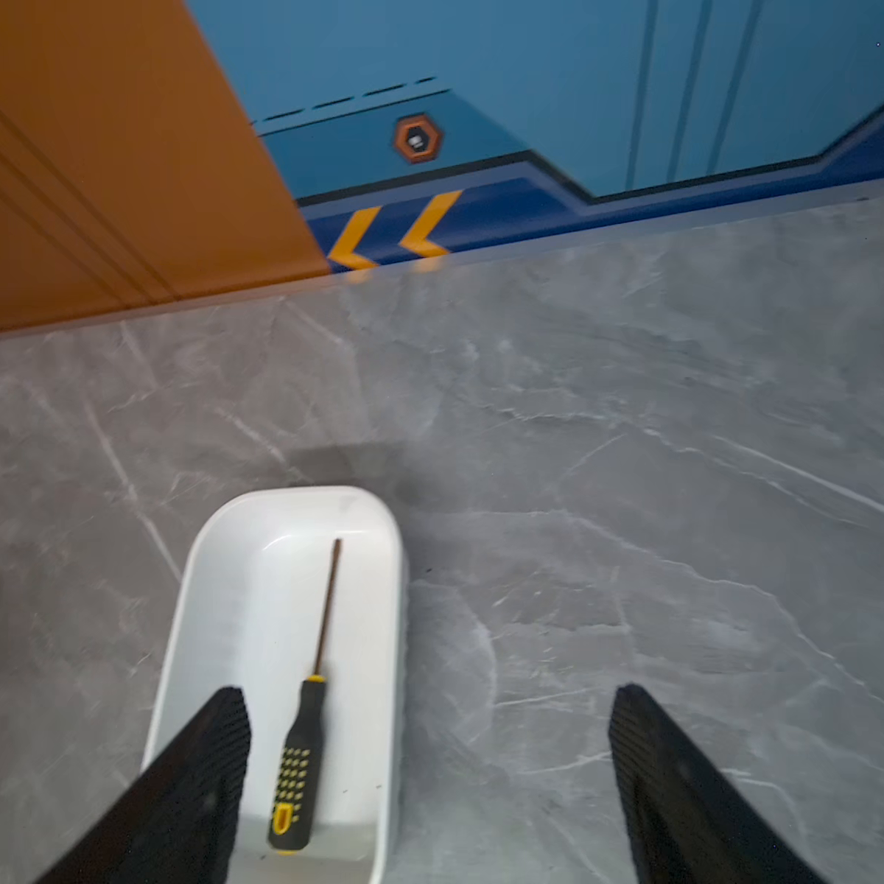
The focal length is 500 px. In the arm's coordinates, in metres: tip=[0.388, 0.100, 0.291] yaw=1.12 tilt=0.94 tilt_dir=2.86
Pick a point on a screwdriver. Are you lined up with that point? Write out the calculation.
Screwdriver: pixel (301, 753)
Where the gripper would land, going straight down: (536, 708)
Gap right in the image ≈ -0.157 m
Gap up in the image ≈ -0.028 m
Image right, in the arm's axes = (cos(yaw), sin(yaw)) = (cos(1.12), sin(1.12)) = (0.436, 0.900)
Image up, in the arm's axes = (-sin(yaw), cos(yaw)) = (-0.900, 0.436)
Move = gap right · image right + gap up · image up = -0.157 · (0.436, 0.900) + (-0.028) · (-0.900, 0.436) = (-0.043, -0.154) m
Target = tip + move = (0.388, 0.100) + (-0.043, -0.154) = (0.345, -0.054) m
Length of the move = √((-0.043)² + (-0.154)²) = 0.160 m
Lined up (within 0.02 m)? 0.160 ≥ 0.02, so no
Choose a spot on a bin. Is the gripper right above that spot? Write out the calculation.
Bin: pixel (240, 583)
Where the gripper would land, going straight down: (536, 708)
Gap right in the image ≈ -0.230 m
Gap up in the image ≈ 0.081 m
Image right, in the arm's axes = (cos(yaw), sin(yaw)) = (cos(1.12), sin(1.12)) = (0.436, 0.900)
Image up, in the arm's axes = (-sin(yaw), cos(yaw)) = (-0.900, 0.436)
Move = gap right · image right + gap up · image up = -0.230 · (0.436, 0.900) + 0.081 · (-0.900, 0.436) = (-0.173, -0.172) m
Target = tip + move = (0.388, 0.100) + (-0.173, -0.172) = (0.215, -0.072) m
Length of the move = √((-0.173)² + (-0.172)²) = 0.244 m
Lined up (within 0.02 m)? 0.244 ≥ 0.02, so no
